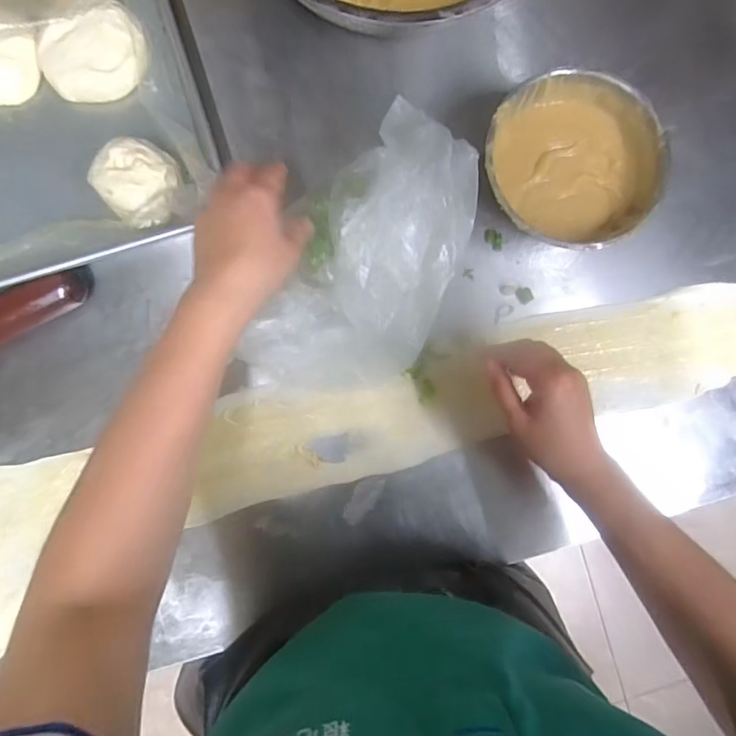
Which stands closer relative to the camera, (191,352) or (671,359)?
(191,352)

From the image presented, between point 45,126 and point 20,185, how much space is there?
0.064 meters

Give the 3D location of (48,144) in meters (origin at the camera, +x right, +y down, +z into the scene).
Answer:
(-0.316, -0.221, 0.540)

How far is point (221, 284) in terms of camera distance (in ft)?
1.190

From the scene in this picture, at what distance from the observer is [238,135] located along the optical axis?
54.6cm

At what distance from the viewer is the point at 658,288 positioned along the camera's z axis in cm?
56.4

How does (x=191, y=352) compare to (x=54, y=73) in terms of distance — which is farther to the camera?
(x=54, y=73)

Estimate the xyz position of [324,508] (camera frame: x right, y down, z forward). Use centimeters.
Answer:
(-4.2, 13.5, 52.3)

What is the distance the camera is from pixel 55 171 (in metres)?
0.539

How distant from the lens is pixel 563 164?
52.3 centimetres

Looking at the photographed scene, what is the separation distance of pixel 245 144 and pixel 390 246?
0.685 ft

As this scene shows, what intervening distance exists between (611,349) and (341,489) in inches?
12.13

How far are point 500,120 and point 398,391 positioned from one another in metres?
0.271

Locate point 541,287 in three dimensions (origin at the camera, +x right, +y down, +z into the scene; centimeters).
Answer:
(17.6, -8.1, 55.2)

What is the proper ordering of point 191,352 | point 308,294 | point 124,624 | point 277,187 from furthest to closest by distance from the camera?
1. point 308,294
2. point 277,187
3. point 191,352
4. point 124,624

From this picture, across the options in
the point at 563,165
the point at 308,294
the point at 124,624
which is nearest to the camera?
the point at 124,624

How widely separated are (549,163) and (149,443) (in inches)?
17.24

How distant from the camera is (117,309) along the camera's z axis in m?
0.538

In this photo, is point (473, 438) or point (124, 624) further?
point (473, 438)

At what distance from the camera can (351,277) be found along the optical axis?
0.451 m

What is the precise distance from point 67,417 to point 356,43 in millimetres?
487

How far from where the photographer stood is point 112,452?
0.324 meters

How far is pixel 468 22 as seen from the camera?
25.23 inches
